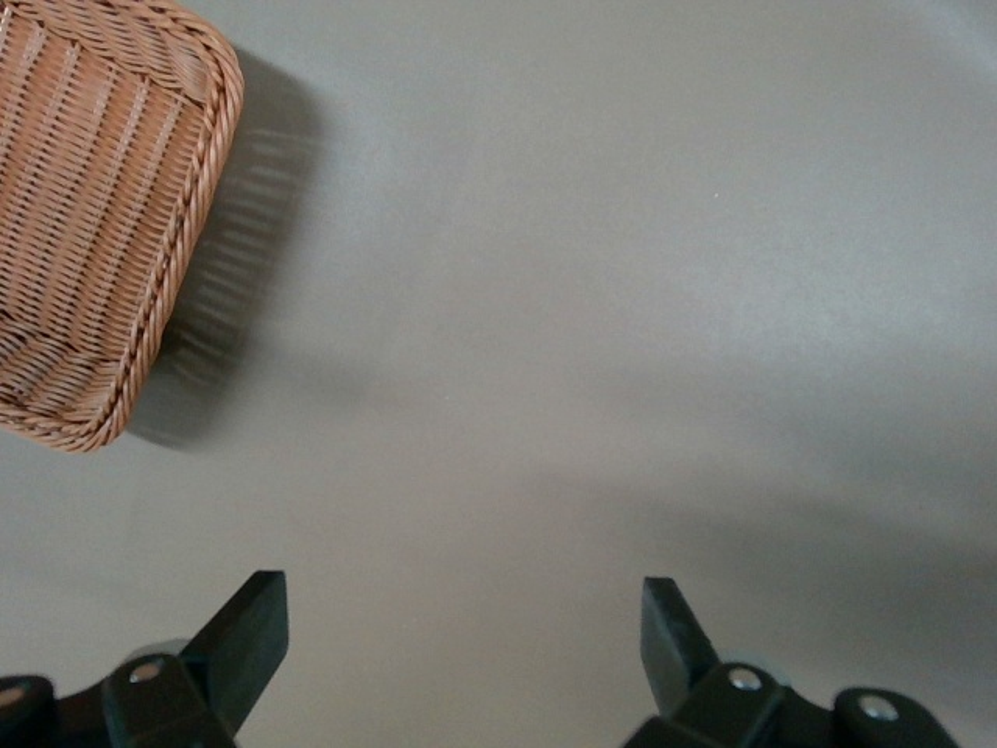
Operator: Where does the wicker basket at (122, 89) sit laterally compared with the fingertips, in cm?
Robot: left by 21.4 cm
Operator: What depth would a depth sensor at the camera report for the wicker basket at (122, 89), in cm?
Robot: about 35.1 cm
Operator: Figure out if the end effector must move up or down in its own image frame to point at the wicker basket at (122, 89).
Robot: up
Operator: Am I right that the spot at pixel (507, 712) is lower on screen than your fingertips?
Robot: yes
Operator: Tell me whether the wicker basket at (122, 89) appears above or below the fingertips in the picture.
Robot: above
